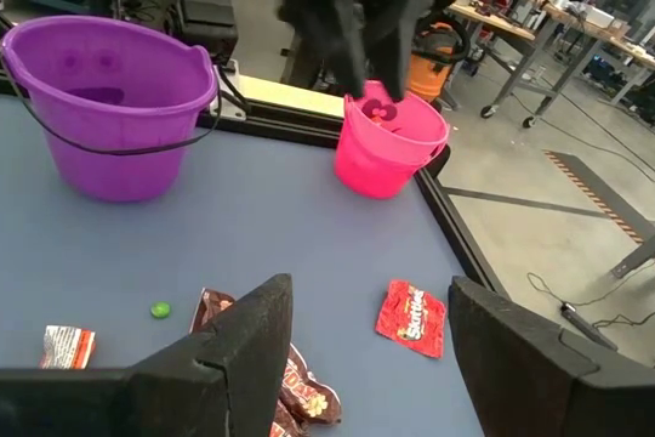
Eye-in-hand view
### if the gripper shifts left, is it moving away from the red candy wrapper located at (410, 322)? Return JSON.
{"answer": true}

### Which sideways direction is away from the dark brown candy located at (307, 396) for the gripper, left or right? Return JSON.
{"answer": "right"}

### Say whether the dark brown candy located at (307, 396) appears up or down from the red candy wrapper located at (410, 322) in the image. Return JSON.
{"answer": "down"}

